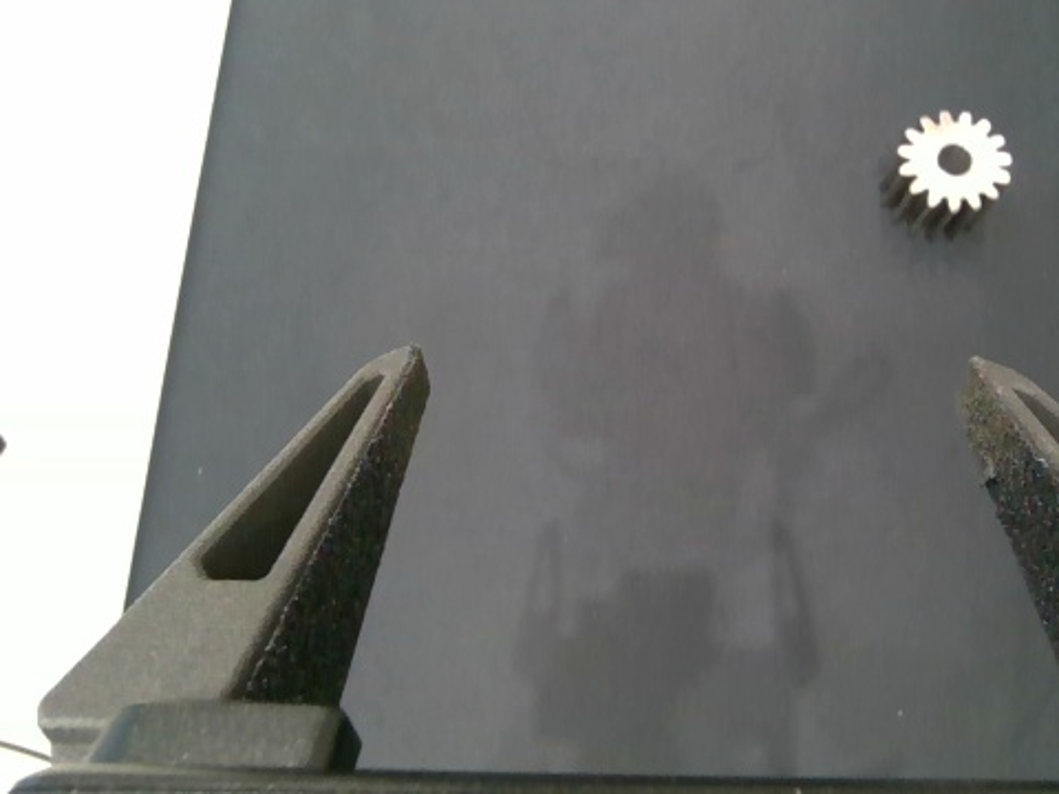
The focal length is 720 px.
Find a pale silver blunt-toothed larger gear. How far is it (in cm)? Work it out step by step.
Position in the image: (949, 175)
Endpoints: (898, 152), (997, 195)
Size in pixels = √((997 − 898)² + (195 − 152)²) = 108 px
True size ≈ 4.8 cm
Distance = focal length × true size ÷ size in pixels = 720 × 4.8 ÷ 108 = 32.0 cm
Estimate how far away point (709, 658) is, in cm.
31.1
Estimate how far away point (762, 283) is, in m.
0.348
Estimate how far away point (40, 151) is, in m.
0.383
